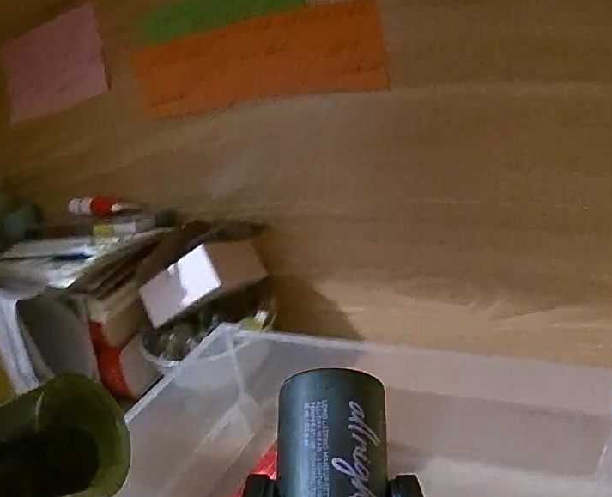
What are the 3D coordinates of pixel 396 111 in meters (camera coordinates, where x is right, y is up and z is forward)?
(0.060, 0.095, 0.349)

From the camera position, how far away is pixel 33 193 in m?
0.522

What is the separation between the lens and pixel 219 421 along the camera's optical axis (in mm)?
336

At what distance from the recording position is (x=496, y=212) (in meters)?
0.344

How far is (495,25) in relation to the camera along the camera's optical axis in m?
0.299

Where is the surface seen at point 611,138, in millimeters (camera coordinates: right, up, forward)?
(189, 79, 292)

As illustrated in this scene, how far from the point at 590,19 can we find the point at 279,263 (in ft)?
0.972

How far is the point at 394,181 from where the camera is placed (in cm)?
36.9

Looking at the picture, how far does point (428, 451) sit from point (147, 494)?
0.175 meters

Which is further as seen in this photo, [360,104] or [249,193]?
[249,193]

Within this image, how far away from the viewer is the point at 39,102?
47.3cm

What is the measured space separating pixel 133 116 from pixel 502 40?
299 mm

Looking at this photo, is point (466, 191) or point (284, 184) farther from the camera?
point (284, 184)

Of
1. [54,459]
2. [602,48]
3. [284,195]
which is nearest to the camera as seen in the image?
[54,459]

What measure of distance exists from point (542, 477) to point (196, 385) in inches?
8.67

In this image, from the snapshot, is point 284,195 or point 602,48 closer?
point 602,48

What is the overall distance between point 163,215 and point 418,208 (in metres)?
0.213

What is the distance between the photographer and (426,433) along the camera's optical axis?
1.000 ft

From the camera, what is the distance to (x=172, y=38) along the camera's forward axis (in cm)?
39.3

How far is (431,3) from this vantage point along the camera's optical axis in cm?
31.0

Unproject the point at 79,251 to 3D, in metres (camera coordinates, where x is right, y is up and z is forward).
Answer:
(-0.165, 0.004, 0.366)

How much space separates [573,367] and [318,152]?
0.228 m

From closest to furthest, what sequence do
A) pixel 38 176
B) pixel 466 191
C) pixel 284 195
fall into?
pixel 466 191 < pixel 284 195 < pixel 38 176
